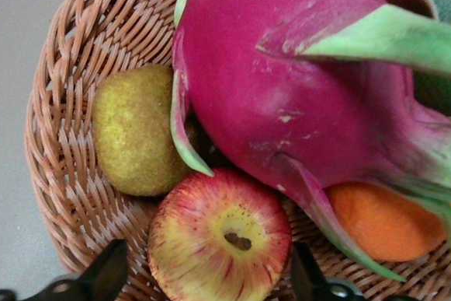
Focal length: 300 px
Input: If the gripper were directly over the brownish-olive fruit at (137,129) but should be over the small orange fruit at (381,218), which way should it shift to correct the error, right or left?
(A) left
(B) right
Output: B
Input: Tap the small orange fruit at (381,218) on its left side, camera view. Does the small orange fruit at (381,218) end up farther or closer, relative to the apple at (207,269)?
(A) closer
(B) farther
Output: B
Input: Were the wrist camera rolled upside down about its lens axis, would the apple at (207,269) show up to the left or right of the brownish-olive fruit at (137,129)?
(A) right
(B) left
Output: B
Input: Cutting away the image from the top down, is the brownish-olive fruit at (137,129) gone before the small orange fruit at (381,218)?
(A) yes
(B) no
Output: A
